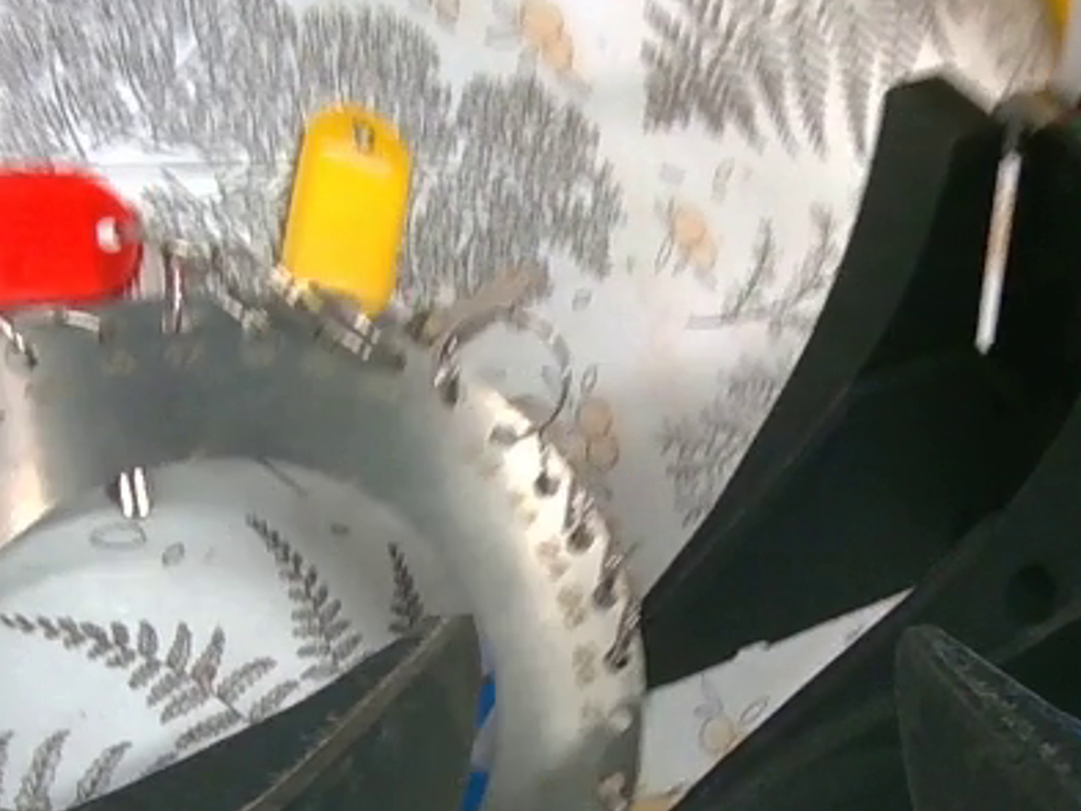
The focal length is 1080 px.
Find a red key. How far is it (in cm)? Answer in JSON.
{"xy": [4, 235], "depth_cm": 16.9}
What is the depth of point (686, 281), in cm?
27.5
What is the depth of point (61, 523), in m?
0.18
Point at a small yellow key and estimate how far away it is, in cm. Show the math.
Pixel: (350, 180)
Opposite edges: (294, 197), (407, 219)
Apparent span = √((407 − 294)² + (219 − 197)²) = 115 px
Actual span ≈ 2.2 cm
Distance = focal length × actual span ÷ apparent span = 1080 × 2.2 ÷ 115 = 20.7 cm
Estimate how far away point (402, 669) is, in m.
0.12
